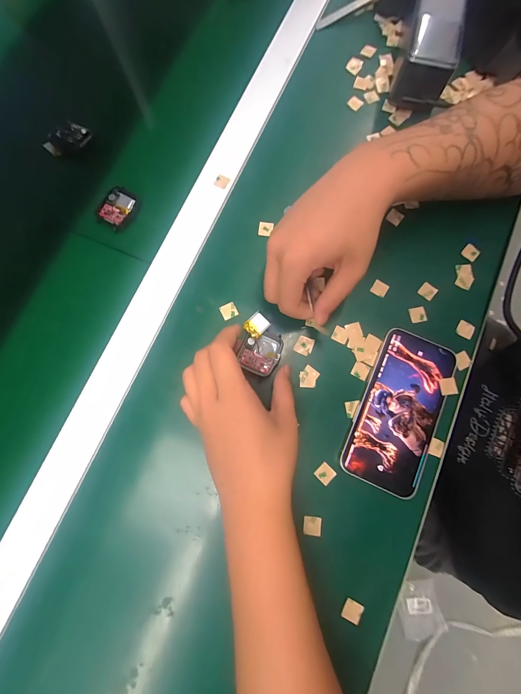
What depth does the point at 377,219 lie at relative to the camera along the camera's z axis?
225 mm

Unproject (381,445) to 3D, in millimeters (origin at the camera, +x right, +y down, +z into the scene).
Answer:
(111, 90, 265)

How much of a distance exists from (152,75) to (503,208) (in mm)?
883

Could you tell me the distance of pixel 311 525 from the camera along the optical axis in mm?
261

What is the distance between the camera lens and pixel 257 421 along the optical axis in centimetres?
22.2

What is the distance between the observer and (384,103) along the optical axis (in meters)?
0.344

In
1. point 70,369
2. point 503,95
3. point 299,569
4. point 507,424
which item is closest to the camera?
point 299,569

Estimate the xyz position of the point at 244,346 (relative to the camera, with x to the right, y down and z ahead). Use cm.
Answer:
(-1.6, -0.1, 28.4)

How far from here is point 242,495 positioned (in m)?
0.213

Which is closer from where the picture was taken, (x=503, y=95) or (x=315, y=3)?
(x=503, y=95)

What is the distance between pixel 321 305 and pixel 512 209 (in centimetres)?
24.2

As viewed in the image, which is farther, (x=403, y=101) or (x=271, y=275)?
(x=403, y=101)

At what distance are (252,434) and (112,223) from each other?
27.1 centimetres

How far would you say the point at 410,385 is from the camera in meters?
0.276

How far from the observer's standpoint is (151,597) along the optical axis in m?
0.564

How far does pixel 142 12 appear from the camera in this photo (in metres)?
0.677

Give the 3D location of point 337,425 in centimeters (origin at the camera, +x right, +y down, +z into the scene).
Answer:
(7.4, 7.6, 27.9)

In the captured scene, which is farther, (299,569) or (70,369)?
(70,369)

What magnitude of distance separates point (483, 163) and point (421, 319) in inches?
5.43

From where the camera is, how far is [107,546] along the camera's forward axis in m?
0.580

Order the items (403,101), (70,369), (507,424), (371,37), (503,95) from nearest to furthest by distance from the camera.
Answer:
(503,95)
(507,424)
(403,101)
(371,37)
(70,369)

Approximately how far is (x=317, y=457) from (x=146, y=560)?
55.6cm

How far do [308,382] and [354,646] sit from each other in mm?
217
